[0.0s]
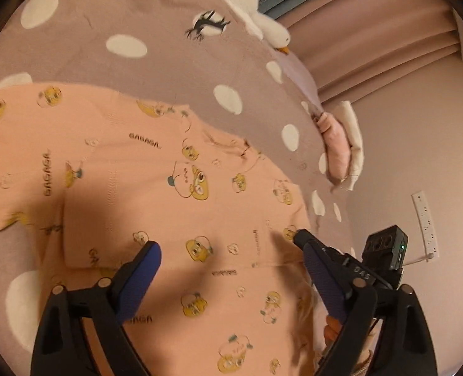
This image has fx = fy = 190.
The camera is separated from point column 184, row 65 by 0.251 meters.
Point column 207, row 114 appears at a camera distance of 0.259 meters.
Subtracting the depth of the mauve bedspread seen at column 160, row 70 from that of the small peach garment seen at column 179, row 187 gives -0.049 meters.
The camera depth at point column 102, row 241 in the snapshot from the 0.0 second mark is 0.103 meters.
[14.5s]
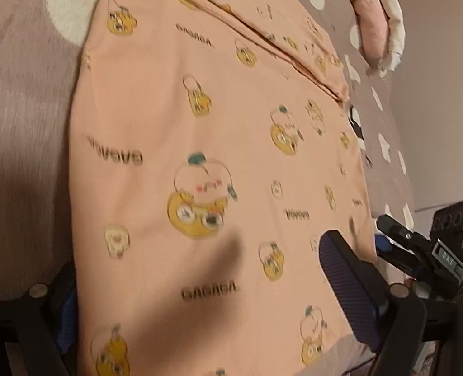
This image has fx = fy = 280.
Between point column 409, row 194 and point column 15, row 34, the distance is 0.818 meters.
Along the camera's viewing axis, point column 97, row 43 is 0.111 meters out.
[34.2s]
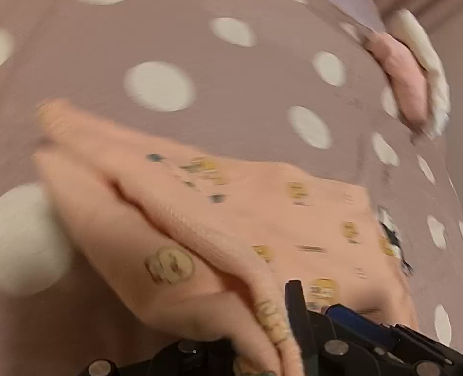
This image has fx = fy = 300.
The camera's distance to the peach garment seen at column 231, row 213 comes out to 0.234 meters.
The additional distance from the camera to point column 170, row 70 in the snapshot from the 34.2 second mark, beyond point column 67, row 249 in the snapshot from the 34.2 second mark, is 0.135 meters.
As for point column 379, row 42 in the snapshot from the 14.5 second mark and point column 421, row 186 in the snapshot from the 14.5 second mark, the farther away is point column 421, row 186 in the snapshot from the 14.5 second mark.
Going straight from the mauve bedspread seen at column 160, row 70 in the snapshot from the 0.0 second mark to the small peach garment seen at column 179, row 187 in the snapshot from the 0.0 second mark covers 0.181 meters.
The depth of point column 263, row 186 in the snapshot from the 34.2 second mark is 0.265 meters.
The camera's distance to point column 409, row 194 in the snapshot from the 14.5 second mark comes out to 0.646 meters.
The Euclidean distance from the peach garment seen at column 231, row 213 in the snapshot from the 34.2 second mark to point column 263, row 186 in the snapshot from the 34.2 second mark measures 0.047 meters.
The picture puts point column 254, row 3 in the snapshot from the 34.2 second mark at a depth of 0.422 meters.
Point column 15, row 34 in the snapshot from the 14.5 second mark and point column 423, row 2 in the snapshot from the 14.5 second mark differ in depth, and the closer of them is point column 15, row 34 in the snapshot from the 14.5 second mark.
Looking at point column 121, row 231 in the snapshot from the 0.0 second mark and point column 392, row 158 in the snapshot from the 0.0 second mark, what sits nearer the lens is point column 121, row 231 in the snapshot from the 0.0 second mark.
